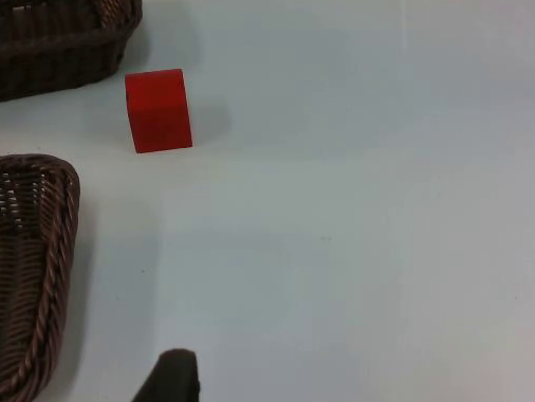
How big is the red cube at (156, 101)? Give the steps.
Real size ≈ 6.5 cm
Endpoints: (153, 72), (162, 149)
Apparent size = √((162 - 153)² + (149 - 72)²) = 78 px
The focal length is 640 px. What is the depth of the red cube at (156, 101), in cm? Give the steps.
Distance = focal length × real size / apparent size = 640 × 6.5 / 78 = 53.3 cm
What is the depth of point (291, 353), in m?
0.427
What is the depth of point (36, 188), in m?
0.471
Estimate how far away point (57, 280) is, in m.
0.398
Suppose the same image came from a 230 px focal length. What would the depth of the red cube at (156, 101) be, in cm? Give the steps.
Distance = focal length × real size / apparent size = 230 × 6.5 / 78 = 19.2 cm
